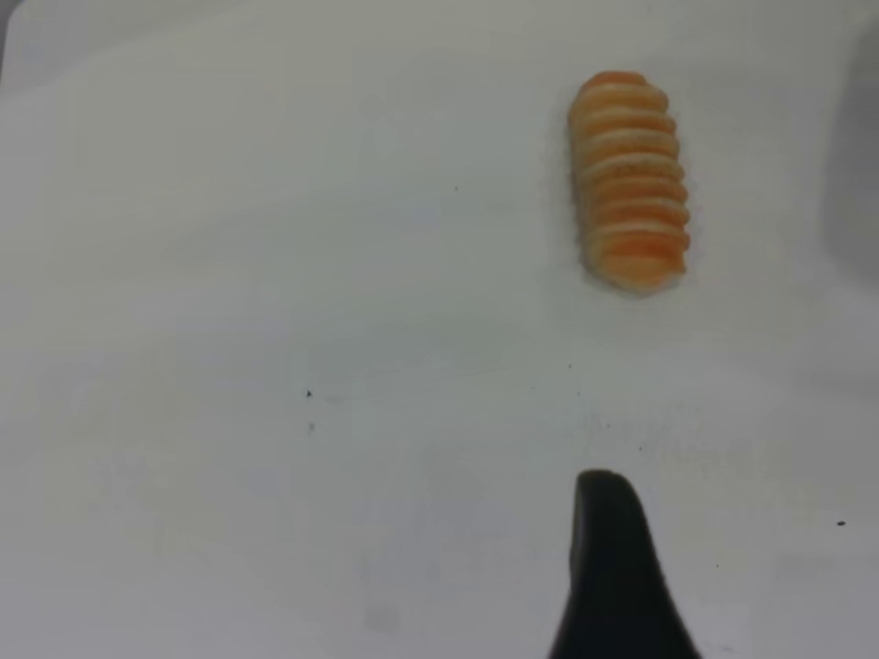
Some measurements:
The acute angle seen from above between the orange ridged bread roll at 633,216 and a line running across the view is 89 deg.
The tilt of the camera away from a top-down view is 25 deg.
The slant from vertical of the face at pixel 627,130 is 84 deg.
